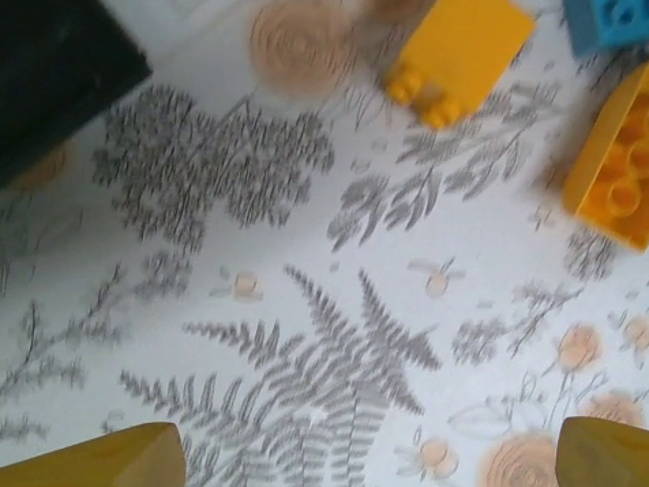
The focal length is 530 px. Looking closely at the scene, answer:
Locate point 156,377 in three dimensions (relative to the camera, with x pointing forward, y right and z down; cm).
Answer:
(20.0, -6.2, 5.0)

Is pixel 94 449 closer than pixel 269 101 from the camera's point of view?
Yes

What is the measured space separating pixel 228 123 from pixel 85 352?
0.099m

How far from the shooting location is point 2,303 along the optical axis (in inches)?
7.71

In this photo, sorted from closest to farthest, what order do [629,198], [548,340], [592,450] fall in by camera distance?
[592,450]
[629,198]
[548,340]

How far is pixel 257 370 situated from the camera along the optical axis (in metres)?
0.203

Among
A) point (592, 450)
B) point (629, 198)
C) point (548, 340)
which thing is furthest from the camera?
point (548, 340)

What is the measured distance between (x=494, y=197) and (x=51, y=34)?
157 millimetres

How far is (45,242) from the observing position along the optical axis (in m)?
0.196

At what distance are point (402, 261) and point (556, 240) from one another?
6.4 cm

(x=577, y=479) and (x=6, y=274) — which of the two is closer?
(x=577, y=479)

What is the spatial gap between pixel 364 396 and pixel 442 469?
45mm

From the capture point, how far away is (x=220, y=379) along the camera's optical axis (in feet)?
0.662

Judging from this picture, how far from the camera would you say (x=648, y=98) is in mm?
189

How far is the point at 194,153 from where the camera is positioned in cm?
19.8

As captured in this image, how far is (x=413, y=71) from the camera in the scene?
174 millimetres

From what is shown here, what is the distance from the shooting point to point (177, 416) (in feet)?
0.661

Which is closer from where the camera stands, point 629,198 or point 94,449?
point 94,449

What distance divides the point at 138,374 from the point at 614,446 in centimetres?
16.9

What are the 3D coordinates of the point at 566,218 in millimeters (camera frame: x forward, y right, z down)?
(208, 98, -10)

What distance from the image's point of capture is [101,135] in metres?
0.196

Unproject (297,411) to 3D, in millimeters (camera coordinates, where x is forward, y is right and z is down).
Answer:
(204, -10, 64)

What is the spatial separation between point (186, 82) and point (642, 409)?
226 millimetres
